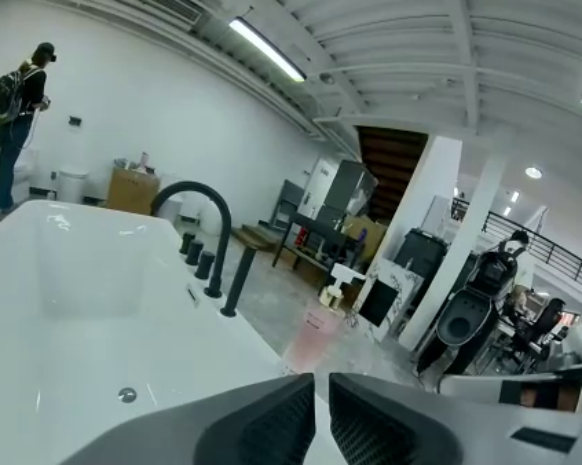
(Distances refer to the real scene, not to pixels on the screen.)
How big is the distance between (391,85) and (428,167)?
117.2 cm

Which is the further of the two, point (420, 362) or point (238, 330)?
point (420, 362)

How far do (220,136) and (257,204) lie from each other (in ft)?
4.563

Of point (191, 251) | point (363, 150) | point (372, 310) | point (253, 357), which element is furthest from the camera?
point (363, 150)

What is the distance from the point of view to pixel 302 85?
10.222ft

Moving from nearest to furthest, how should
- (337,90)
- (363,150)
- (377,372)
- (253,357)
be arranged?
(253,357), (377,372), (337,90), (363,150)

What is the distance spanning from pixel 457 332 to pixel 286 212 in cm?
372.1

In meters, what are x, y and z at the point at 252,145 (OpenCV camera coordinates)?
(-0.690, -1.542, 3.660)

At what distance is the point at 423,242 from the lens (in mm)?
2283

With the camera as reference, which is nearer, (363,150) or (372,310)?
(372,310)

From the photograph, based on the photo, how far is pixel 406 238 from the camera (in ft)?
8.006

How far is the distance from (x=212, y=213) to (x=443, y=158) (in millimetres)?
3636

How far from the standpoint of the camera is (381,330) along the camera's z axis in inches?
69.19

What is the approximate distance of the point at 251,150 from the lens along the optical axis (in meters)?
3.680

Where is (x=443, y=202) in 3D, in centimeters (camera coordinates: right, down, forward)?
(250.3, -58.9, 294.9)

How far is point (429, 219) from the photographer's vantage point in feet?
9.944

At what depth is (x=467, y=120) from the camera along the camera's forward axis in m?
1.828

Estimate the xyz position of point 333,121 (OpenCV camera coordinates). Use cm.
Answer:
(68.4, -194.4, 345.3)

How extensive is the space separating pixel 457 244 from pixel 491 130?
144.5cm

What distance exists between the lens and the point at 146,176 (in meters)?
2.341

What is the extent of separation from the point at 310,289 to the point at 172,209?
2219 mm

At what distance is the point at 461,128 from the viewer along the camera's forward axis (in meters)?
1.882

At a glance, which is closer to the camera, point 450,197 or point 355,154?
point 450,197
